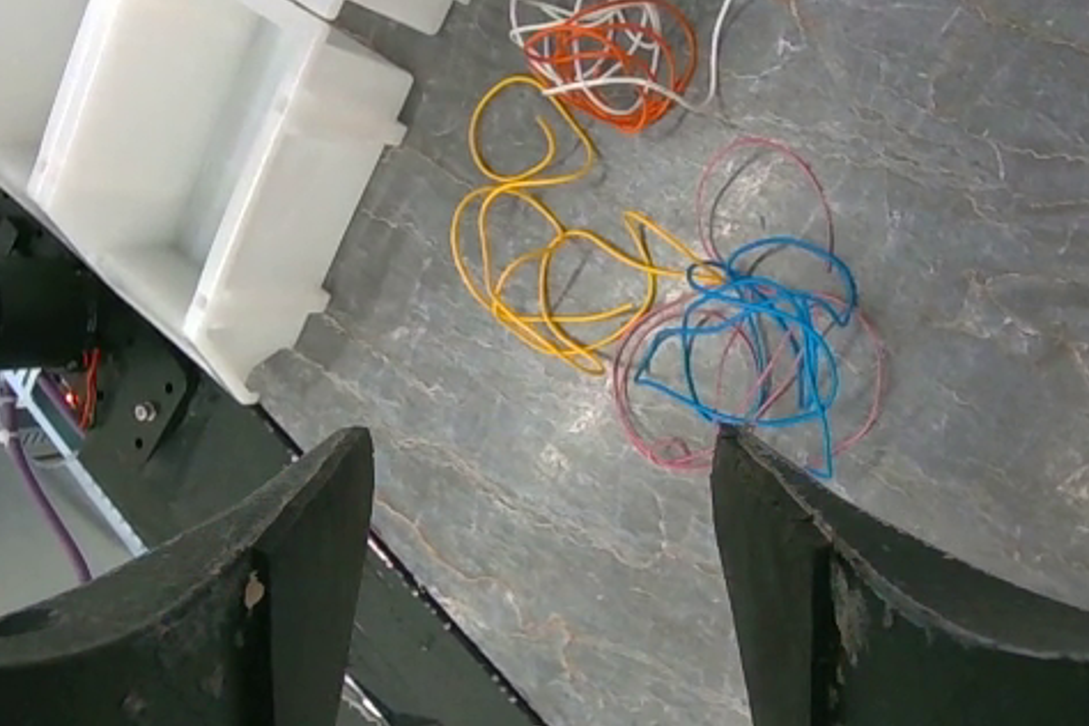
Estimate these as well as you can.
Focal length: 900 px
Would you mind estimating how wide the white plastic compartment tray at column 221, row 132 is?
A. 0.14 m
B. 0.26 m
A.
